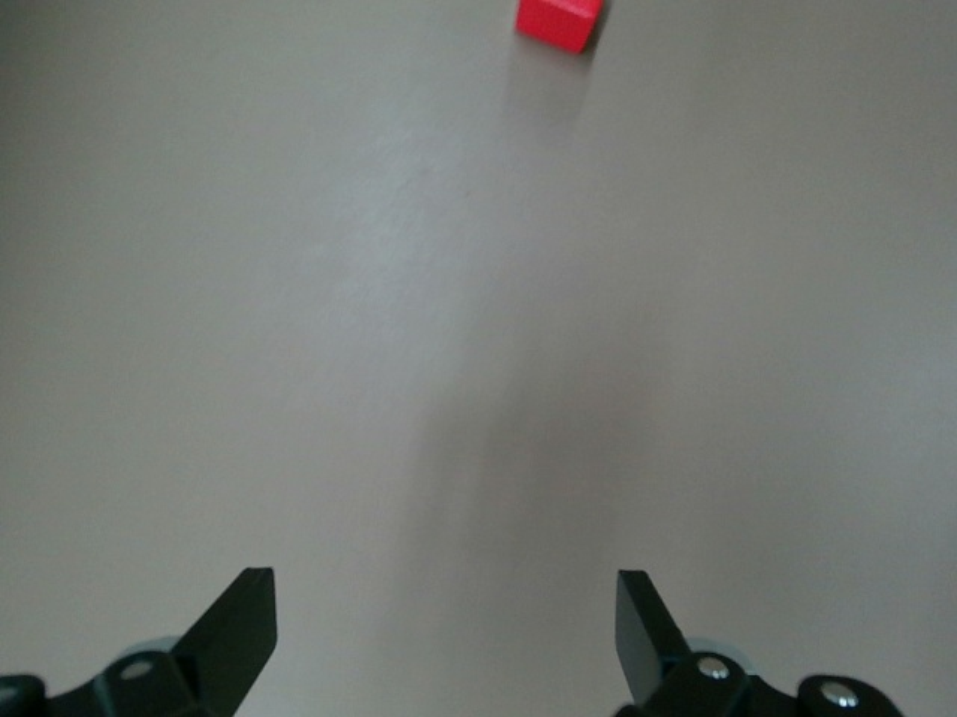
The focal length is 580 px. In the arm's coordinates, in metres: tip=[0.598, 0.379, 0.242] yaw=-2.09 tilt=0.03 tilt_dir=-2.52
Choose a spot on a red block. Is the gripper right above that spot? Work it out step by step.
Red block: pixel (561, 23)
Where the gripper would land: (459, 420)
Offset right in the picture ~ 0.070 m
Offset up in the picture ~ 0.258 m
Picture right, in the arm's axes = (cos(yaw), sin(yaw)) = (cos(-2.09), sin(-2.09)) = (-0.496, -0.868)
Picture up, in the arm's axes = (-sin(yaw), cos(yaw)) = (0.868, -0.496)
Move = offset right * picture right + offset up * picture up = 0.070 * (-0.496, -0.868) + 0.258 * (0.868, -0.496) = (0.189, -0.189) m
New position = tip + move = (0.598, 0.379) + (0.189, -0.189) = (0.787, 0.190) m
Distance to move = sqrt(0.189**2 + (-0.189)**2) = 0.267 m
Lined up (within 0.02 m)? 0.267 >= 0.02, so no
